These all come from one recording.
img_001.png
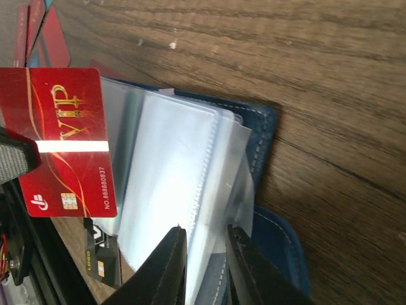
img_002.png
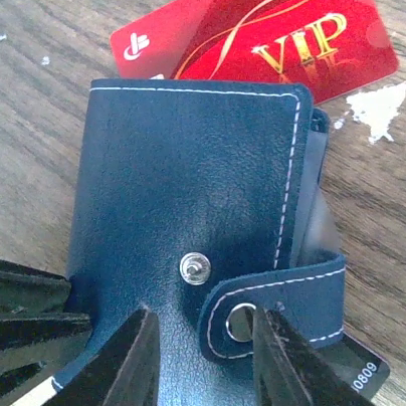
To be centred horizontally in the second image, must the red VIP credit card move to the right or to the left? left
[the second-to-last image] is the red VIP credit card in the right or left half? left
